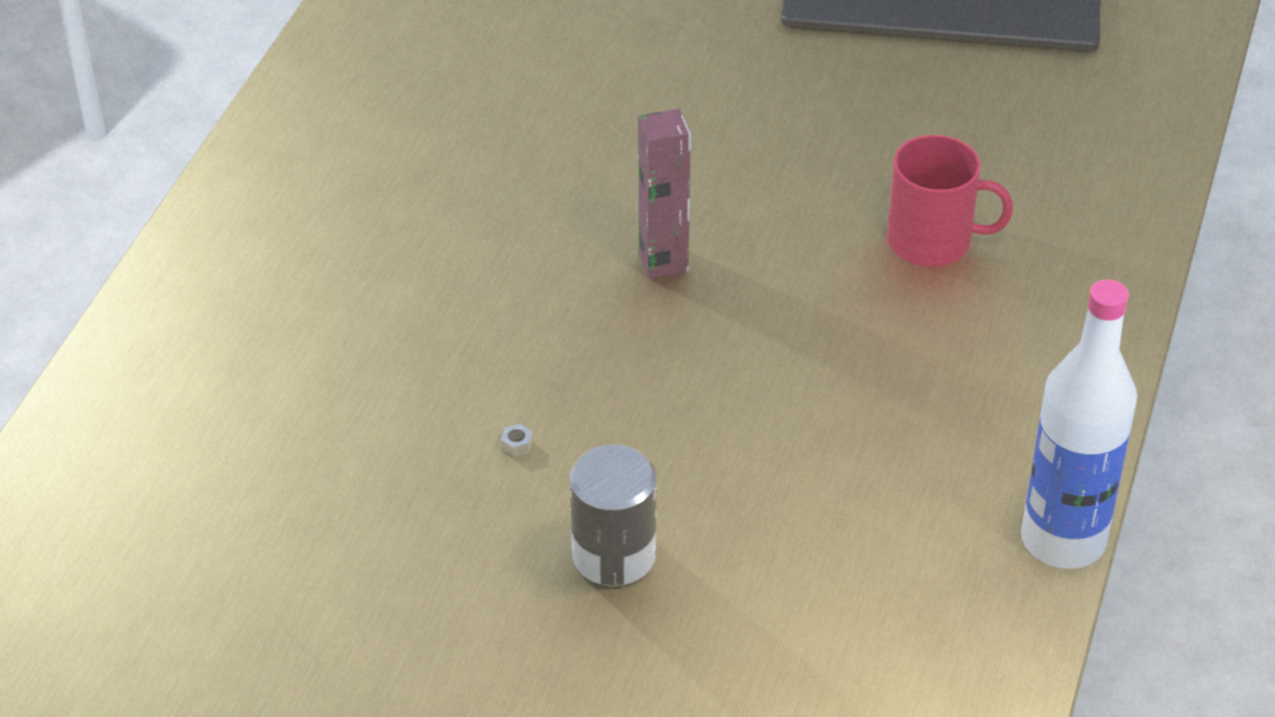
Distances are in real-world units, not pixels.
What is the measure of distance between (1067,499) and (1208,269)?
144.7 cm

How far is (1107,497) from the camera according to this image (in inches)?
83.40

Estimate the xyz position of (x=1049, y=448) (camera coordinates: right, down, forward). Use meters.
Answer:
(0.347, 0.076, 2.088)

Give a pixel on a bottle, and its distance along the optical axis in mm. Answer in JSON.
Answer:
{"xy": [1082, 440], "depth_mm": 2058}

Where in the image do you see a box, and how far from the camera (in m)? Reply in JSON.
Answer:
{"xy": [663, 192], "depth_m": 2.355}

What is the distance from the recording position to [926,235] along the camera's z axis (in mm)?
2415

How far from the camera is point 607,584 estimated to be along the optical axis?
2.16 meters

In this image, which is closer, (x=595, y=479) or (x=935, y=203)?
(x=595, y=479)

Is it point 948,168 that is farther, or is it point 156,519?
point 948,168

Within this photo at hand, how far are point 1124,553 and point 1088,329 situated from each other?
116.4cm

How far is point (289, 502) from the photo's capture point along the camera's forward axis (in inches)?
87.85

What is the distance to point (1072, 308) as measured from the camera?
2402mm

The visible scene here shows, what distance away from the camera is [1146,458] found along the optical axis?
3223mm

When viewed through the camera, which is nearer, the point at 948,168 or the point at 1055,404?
the point at 1055,404

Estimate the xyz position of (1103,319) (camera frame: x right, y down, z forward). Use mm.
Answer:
(373, -32, 1987)

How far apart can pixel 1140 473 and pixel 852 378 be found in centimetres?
98.5

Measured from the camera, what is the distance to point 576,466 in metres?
2.11

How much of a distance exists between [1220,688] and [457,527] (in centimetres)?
116.8

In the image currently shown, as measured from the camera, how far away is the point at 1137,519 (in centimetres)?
315.1
